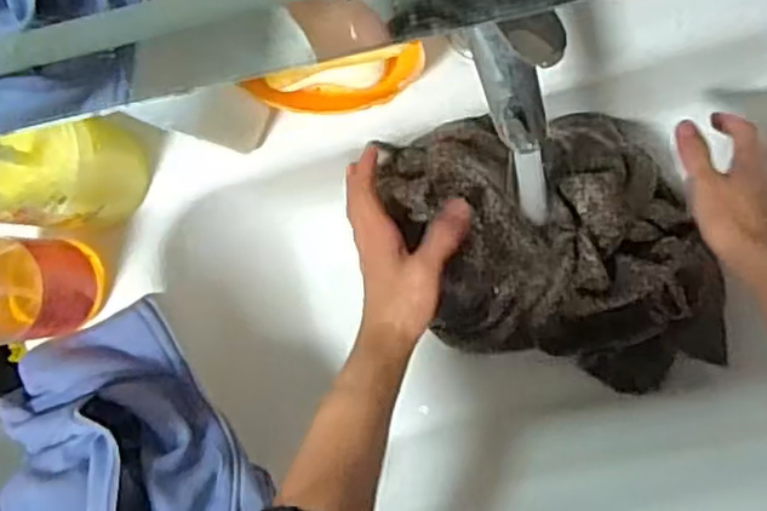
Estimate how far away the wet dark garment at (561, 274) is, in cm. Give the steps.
Edge pixels: (377, 143), (726, 363)
Real span: about 31.7 cm
Span in pixels = sqrt((726 - 377)^2 + (363 - 143)^2) = 413 px
Focal length: about 820 px
Depth = focal length * real span / span in pixels = 820 * 31.7 / 413 = 62.9 cm
